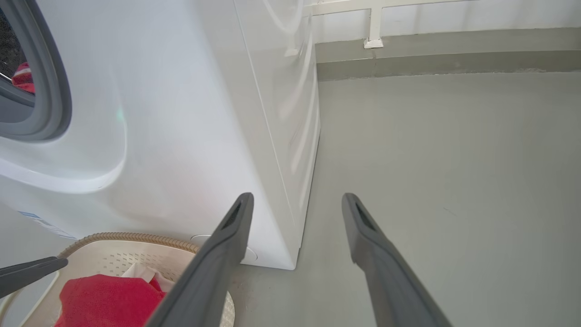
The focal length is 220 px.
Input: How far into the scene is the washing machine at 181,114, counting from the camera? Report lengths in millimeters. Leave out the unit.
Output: 168
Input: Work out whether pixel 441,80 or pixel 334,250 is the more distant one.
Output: pixel 441,80
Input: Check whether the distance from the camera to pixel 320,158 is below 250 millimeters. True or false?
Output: False.
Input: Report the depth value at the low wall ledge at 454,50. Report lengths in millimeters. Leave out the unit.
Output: 773
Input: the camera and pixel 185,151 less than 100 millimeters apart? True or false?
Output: False.
